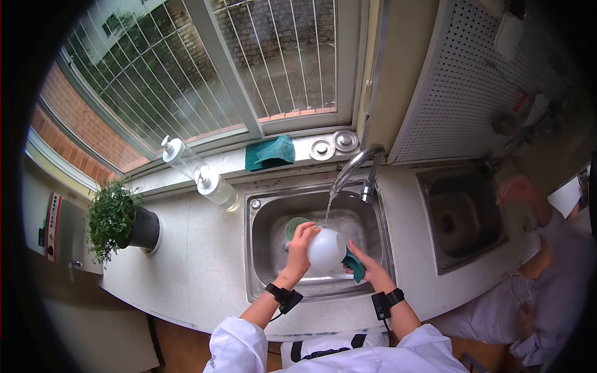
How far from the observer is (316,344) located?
411 millimetres

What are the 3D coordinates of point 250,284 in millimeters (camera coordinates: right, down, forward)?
(-219, 311, 578)

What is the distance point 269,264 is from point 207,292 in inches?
11.42

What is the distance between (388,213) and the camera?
625 millimetres

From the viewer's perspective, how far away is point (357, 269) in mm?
470

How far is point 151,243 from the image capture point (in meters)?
0.601

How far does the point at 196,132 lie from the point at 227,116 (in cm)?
17.7

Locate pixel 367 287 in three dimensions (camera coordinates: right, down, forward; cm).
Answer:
(17.6, 30.9, 56.2)

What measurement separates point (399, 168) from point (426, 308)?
0.527m

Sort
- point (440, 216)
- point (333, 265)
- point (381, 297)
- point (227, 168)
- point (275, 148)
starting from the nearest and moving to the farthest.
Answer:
point (381, 297) < point (333, 265) < point (275, 148) < point (227, 168) < point (440, 216)

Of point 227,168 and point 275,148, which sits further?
point 227,168

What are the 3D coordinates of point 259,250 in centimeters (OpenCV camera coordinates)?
(-23.7, 24.7, 79.3)

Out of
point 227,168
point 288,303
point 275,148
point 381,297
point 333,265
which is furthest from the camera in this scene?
point 227,168

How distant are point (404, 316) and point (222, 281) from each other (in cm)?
59.0

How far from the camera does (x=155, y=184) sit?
63.7 centimetres

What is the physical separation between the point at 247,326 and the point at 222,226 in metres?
0.441

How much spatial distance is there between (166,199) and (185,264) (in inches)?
13.44

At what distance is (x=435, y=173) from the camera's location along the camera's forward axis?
0.719 meters

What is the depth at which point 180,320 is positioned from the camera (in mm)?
520

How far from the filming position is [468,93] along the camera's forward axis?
30.8 cm

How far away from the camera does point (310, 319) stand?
0.519 metres

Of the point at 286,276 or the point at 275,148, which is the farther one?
the point at 275,148
